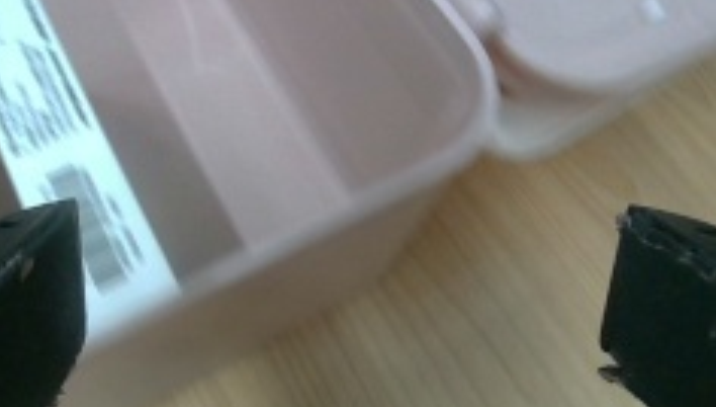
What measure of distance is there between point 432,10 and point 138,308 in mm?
106

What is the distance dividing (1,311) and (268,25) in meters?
0.241

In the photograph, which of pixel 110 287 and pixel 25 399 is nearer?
pixel 25 399

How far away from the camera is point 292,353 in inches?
10.13

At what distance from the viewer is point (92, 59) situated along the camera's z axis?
0.964ft

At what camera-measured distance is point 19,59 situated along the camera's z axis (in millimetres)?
184

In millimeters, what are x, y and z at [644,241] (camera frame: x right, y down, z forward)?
(37, 5, 91)

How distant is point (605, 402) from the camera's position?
269 millimetres

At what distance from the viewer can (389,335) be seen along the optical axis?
0.873 ft

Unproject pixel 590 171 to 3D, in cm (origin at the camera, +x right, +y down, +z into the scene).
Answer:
(10.2, -1.4, 30.9)

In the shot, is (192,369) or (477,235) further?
(477,235)

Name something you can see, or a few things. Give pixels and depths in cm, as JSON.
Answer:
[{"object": "carton", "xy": [47, 104], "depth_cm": 18.0}]

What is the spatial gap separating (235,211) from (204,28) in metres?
0.095

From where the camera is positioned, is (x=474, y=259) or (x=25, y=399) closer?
(x=25, y=399)

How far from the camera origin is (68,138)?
17.6 centimetres

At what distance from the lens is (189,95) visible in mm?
293

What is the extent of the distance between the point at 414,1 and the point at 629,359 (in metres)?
0.116

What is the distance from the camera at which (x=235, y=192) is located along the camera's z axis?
0.278 meters
